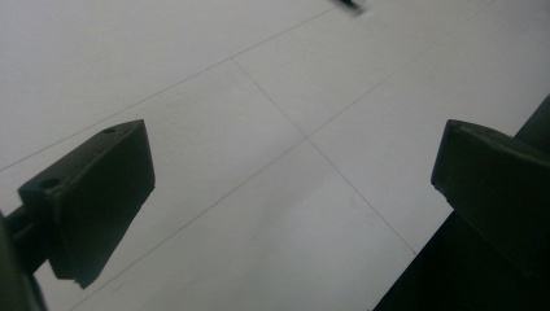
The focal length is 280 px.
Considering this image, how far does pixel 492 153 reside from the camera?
0.068m

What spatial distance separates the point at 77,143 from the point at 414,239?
230mm

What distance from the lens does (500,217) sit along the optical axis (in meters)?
0.067

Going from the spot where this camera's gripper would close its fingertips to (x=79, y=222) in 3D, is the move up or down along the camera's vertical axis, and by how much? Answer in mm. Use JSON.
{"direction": "down", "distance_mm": 19}

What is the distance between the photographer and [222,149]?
19.5cm

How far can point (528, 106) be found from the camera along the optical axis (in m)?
0.265

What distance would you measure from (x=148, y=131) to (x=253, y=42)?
0.388 feet

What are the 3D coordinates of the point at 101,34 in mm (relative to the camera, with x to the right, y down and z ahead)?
(-137, -96, 220)

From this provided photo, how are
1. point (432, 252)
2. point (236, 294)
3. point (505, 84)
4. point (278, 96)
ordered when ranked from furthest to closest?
point (505, 84), point (278, 96), point (432, 252), point (236, 294)

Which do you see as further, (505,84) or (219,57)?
(505,84)

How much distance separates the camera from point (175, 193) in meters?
0.176

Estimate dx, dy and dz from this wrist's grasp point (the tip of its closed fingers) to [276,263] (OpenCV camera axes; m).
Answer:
(-0.004, 0.069, 0.060)

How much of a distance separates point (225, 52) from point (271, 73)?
0.043m

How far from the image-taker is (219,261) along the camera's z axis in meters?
0.163

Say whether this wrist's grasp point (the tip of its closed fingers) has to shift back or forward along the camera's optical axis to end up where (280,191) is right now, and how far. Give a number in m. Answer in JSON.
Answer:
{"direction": "forward", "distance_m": 0.081}

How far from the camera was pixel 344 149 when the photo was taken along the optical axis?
0.211 metres

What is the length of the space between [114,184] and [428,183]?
21.0 centimetres

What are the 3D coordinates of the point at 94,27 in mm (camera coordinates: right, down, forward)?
(-144, -102, 221)

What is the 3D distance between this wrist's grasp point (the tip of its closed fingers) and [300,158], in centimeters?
9.5

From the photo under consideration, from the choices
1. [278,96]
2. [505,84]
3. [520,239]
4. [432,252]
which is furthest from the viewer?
[505,84]

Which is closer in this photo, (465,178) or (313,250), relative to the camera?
(465,178)

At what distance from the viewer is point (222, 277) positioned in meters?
0.159

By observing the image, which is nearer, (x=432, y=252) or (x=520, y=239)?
(x=520, y=239)

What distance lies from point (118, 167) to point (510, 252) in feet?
0.314

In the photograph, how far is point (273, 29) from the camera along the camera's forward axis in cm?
25.3

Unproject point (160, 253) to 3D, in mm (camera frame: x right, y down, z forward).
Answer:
(-65, 56, 160)

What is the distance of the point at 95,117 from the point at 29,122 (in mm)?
38
